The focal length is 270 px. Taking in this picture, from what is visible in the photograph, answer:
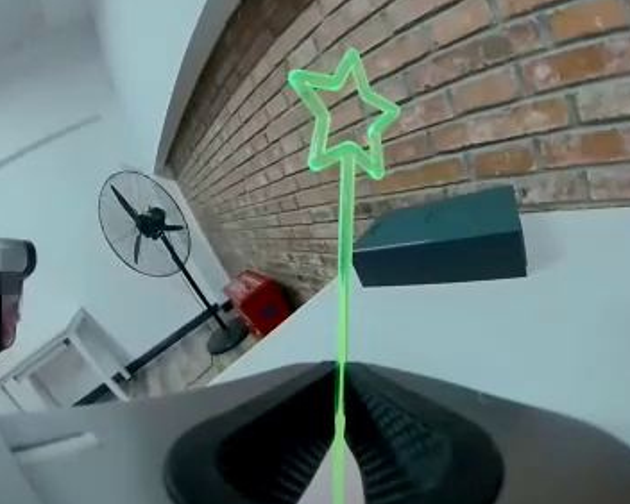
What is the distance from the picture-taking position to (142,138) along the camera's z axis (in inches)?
69.56

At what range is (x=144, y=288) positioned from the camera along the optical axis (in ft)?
7.22

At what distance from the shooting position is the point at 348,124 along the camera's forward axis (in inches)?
22.34

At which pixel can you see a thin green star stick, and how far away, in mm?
(342, 113), 563 mm

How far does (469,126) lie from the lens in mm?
376

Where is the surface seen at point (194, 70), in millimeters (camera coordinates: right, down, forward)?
(-439, -628, 804)

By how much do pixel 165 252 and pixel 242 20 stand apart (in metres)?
1.64

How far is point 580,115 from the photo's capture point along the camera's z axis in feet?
0.79

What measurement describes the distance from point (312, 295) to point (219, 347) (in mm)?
1162

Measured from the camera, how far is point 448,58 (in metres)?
0.34

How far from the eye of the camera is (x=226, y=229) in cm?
172.4

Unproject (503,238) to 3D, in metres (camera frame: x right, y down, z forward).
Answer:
(0.209, -0.013, 0.258)

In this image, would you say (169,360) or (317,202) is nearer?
(317,202)

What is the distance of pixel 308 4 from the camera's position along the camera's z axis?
1.485 ft

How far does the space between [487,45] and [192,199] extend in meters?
2.12

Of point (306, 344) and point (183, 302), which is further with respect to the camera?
point (183, 302)

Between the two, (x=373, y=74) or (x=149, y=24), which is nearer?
(x=373, y=74)

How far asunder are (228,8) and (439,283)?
807 millimetres
